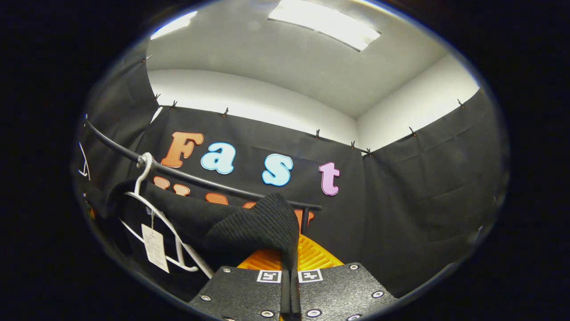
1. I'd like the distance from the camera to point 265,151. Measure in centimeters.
105.3
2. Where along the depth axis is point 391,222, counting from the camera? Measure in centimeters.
73.6
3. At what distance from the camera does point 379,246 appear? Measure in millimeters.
709
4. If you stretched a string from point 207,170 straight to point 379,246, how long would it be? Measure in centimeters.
139.2
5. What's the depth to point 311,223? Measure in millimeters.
878
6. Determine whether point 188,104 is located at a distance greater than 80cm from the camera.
Yep
